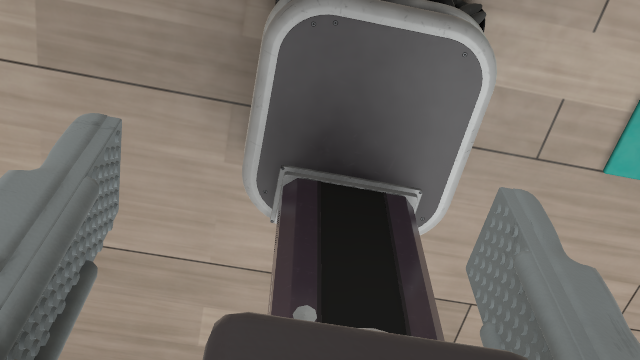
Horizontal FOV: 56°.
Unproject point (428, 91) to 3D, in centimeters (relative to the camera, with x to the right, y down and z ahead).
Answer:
(18.3, -14.9, 102.6)

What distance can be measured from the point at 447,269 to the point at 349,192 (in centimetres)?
57.3

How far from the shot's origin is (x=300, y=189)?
1.061 m

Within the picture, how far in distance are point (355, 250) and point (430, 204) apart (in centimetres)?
26.2

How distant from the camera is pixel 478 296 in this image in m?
0.157

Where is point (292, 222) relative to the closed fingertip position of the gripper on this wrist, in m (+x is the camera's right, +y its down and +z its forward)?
(-0.041, 0.064, 0.821)

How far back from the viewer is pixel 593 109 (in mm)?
1314

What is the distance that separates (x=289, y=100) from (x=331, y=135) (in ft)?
0.323

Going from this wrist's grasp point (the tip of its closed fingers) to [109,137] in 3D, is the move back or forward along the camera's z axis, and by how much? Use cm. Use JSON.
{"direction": "back", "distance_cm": 2.1}

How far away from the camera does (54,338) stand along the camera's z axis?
0.115 meters

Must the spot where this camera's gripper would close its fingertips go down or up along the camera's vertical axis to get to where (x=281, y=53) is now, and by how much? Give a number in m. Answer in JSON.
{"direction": "up", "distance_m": 0.211}

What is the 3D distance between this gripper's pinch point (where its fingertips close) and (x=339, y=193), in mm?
918

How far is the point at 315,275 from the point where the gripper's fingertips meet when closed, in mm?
728

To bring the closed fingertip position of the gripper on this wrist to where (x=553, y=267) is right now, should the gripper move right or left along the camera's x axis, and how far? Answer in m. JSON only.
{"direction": "right", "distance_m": 0.053}

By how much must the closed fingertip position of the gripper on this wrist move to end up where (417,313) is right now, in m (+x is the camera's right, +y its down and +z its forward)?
(0.140, 0.182, 0.691)

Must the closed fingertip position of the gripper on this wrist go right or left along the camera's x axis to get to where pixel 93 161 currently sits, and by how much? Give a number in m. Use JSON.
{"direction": "left", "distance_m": 0.044}

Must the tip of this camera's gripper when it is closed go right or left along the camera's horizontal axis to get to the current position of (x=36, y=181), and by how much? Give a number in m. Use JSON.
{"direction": "left", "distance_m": 0.051}

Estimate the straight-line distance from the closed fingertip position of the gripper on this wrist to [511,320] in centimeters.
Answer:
5.8

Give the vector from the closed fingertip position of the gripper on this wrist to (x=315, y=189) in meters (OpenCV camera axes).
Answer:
(-0.004, 0.012, 0.913)

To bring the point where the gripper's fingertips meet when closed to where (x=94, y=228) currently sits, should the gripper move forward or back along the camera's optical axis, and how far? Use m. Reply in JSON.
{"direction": "back", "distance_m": 0.021}
